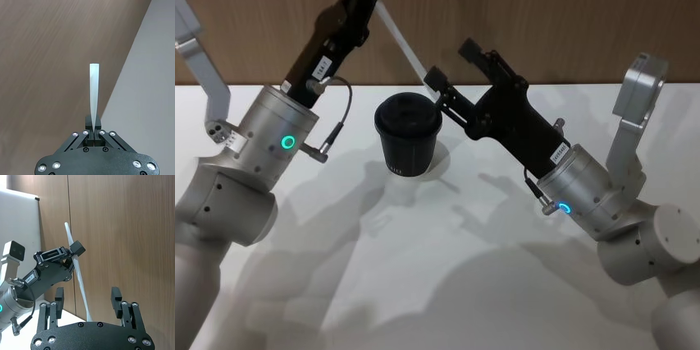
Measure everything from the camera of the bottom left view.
is pixel (64, 211) behind pixel (108, 211) depth-wise

Yep.

Pixel (36, 281) is how far from the camera? Use cm.

23.3

I'd like the distance from the camera to pixel (72, 330). Use cm.

11.1

Relative to the camera, is pixel (65, 341) farther off than pixel (118, 247)?

Nope.

Along the viewing direction, how far away is pixel (77, 203)? Use cm.

59.5

